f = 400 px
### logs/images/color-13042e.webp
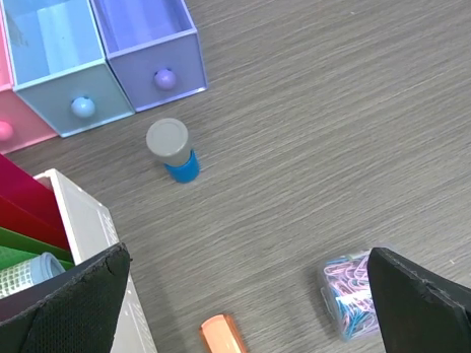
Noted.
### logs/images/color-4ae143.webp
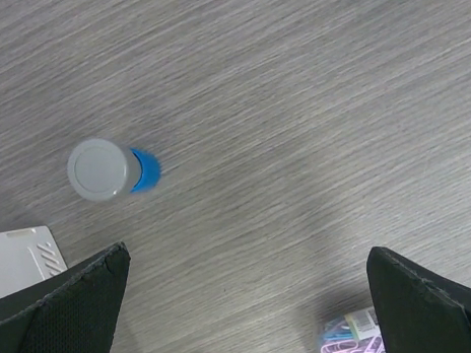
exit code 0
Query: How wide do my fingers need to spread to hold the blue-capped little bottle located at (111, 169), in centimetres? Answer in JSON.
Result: {"estimate_cm": 2.8}
